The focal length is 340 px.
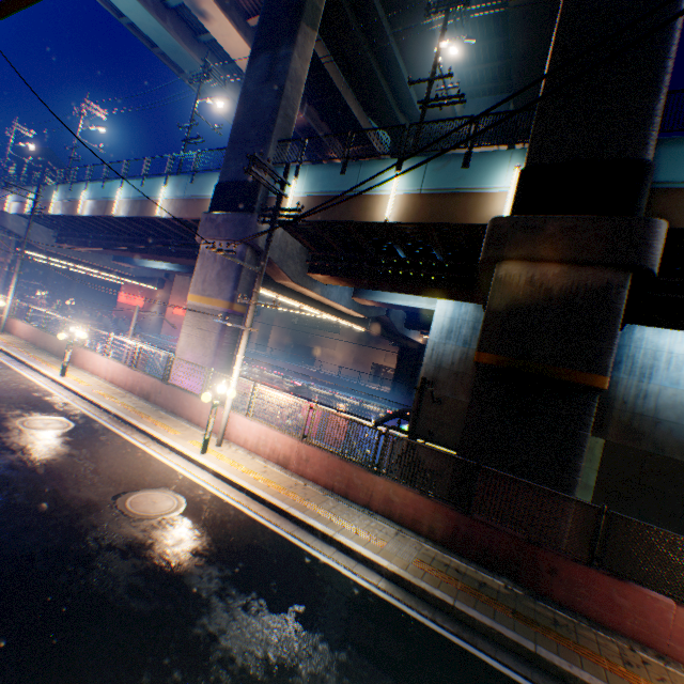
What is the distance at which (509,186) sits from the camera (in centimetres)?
1107

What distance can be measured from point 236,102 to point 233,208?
20543 millimetres

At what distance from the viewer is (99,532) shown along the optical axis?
252 inches

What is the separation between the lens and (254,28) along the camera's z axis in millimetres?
23859

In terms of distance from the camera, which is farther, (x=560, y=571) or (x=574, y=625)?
(x=560, y=571)

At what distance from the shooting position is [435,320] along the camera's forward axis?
20609 millimetres

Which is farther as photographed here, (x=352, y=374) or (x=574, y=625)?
(x=352, y=374)

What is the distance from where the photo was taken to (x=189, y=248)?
24.3m

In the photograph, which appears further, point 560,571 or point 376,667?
point 560,571

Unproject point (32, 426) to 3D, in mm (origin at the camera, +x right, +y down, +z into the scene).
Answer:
(-9209, 2529, 10180)

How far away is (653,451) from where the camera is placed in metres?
15.2

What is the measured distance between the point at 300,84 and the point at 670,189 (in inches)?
622

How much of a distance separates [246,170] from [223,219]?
643cm

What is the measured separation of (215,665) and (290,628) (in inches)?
47.7

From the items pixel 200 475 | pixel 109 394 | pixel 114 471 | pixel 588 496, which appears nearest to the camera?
pixel 114 471

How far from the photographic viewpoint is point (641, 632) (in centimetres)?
659

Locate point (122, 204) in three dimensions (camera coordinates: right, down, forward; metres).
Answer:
(-14.65, -9.16, 22.81)

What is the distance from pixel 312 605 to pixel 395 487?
154 inches

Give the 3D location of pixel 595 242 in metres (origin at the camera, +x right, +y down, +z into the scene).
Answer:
(6.74, -2.65, 9.08)

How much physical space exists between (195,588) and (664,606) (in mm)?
8638

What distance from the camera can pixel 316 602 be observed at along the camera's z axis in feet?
19.6

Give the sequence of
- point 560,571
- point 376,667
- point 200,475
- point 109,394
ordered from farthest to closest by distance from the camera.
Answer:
1. point 109,394
2. point 200,475
3. point 560,571
4. point 376,667

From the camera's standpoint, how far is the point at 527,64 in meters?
21.4
